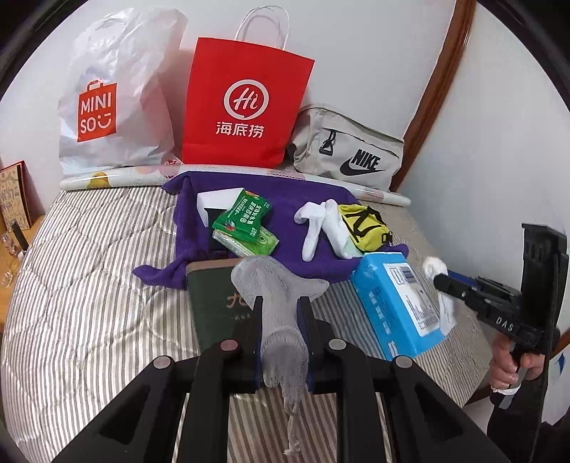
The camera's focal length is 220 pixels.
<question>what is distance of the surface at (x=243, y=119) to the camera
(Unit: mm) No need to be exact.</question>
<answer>372</answer>
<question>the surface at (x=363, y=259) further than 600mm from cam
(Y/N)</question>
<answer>N.</answer>
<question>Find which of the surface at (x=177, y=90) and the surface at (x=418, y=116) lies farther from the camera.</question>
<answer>surface at (x=418, y=116)</answer>
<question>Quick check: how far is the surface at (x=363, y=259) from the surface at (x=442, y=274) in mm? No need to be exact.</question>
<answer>119</answer>
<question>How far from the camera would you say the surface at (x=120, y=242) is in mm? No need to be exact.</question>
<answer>247</answer>
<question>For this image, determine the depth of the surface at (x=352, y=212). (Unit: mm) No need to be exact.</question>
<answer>391</answer>
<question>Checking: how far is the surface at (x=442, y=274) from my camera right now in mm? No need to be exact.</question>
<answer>186</answer>
